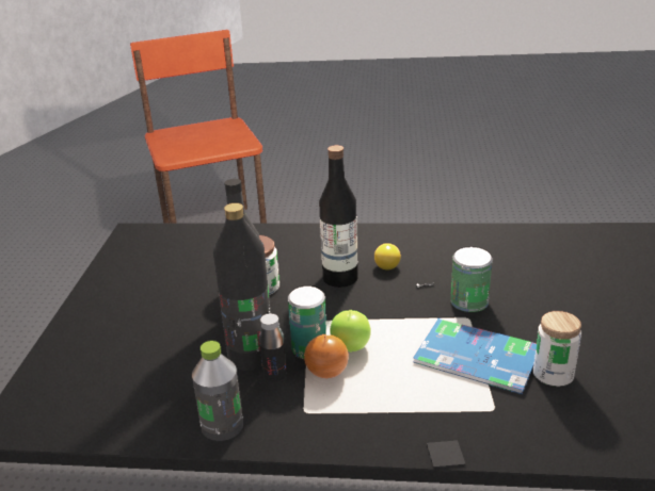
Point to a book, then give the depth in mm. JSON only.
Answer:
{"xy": [478, 355], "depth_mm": 1280}

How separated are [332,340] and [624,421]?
483mm

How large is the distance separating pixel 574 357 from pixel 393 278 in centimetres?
44.6

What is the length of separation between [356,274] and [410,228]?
0.858 ft

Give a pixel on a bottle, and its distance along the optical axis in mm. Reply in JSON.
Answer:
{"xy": [272, 348], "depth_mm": 1215}

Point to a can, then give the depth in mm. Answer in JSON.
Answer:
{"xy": [470, 280], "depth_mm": 1367}

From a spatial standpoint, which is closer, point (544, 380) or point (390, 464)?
point (390, 464)

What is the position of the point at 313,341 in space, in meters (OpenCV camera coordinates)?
(-0.025, 0.168, 1.241)

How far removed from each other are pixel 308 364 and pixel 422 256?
483 mm

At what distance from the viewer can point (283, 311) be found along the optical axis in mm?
1436

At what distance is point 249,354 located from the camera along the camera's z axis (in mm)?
1261

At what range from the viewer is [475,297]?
4.548 ft

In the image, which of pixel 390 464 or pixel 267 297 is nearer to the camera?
pixel 390 464

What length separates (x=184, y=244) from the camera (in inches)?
66.63

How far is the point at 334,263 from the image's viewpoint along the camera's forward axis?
58.16 inches

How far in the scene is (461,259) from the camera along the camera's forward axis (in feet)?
4.51

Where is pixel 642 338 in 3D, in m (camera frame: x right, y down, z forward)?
(0.575, 0.170, 1.323)

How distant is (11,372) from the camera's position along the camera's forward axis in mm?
2399

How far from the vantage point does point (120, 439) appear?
114.1 centimetres
